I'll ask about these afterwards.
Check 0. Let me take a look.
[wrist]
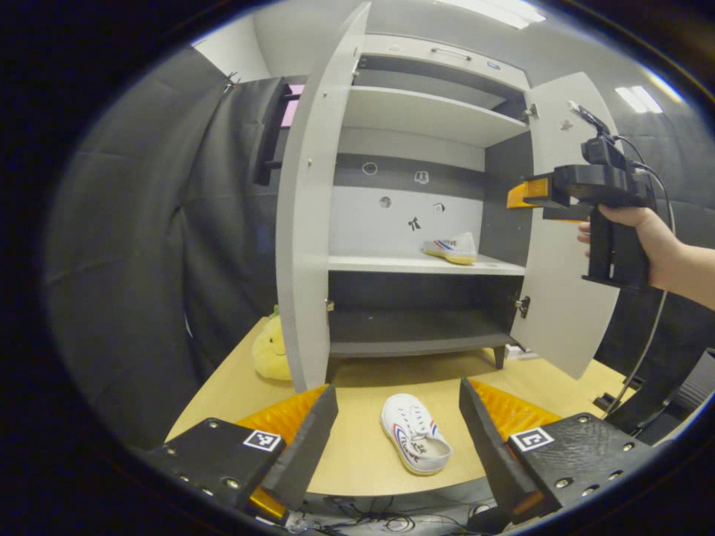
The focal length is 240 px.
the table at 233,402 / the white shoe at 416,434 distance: 39.9 centimetres
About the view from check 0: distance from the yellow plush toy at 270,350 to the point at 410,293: 44.4 centimetres
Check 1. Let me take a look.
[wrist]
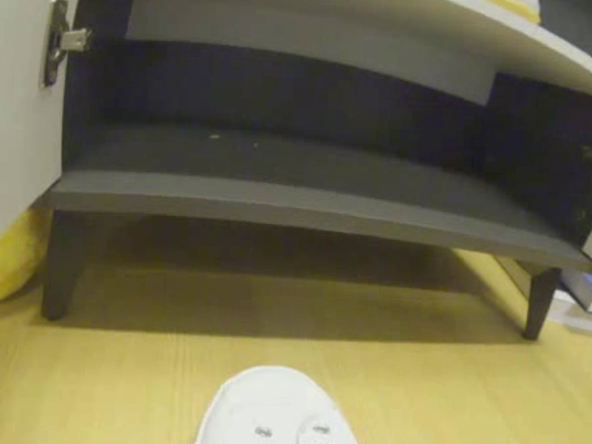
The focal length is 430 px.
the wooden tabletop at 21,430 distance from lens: 18.5 centimetres
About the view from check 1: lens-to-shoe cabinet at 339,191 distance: 31.0 centimetres
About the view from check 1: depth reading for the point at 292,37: 43.4 centimetres
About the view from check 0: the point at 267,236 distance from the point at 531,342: 88.1 centimetres
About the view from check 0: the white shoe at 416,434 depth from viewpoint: 31.2 centimetres
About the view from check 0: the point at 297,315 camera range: 22.0 centimetres
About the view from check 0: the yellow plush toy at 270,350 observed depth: 49.9 centimetres
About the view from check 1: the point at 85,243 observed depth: 27.7 centimetres
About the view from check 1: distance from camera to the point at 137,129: 39.1 centimetres
